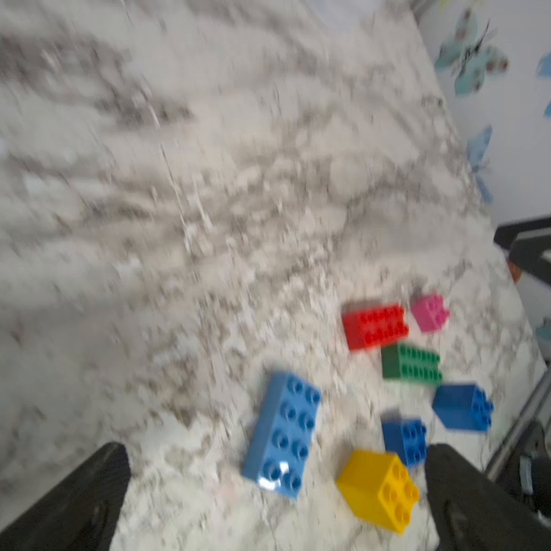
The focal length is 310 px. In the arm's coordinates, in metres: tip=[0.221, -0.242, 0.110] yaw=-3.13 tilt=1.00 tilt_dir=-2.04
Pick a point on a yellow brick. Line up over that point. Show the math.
Yellow brick: at (378, 492)
Going straight down, the gripper lands at: (166, 436)
Error right in the image: about 0.134 m
Error up in the image: about -0.037 m
Image right, in the arm's axes = (cos(yaw), sin(yaw)) = (cos(-3.13), sin(-3.13)) = (-1.000, -0.012)
Image up, in the arm's axes = (-sin(yaw), cos(yaw)) = (0.012, -1.000)
Move = error right * image right + error up * image up = 0.134 * (-1.000, -0.012) + (-0.037) * (0.012, -1.000) = (-0.134, 0.035) m
Goal = tip + move = (0.221, -0.242) + (-0.134, 0.035) = (0.087, -0.207) m
Distance to move = sqrt((-0.134)^2 + 0.035^2) = 0.138 m
Already lined up (within 0.02 m)? 0.138 >= 0.02, so no
